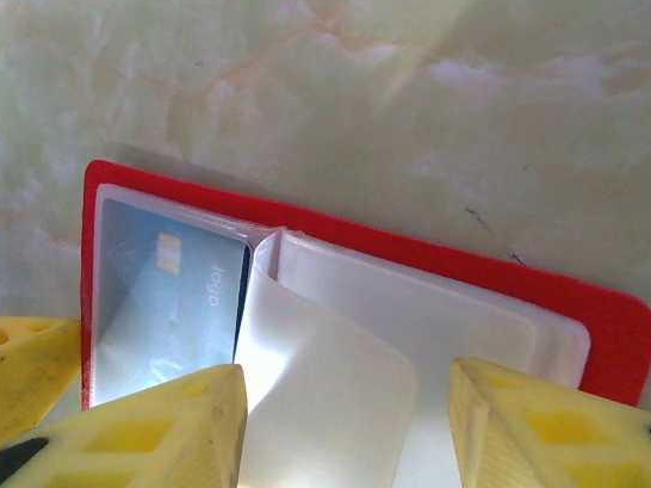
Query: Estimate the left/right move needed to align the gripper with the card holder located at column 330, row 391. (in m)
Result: Just about 0.004 m to the left.
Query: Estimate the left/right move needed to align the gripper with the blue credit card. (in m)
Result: Just about 0.049 m to the left.
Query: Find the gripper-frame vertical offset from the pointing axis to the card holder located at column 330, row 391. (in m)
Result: Shift 0.018 m down to line up.
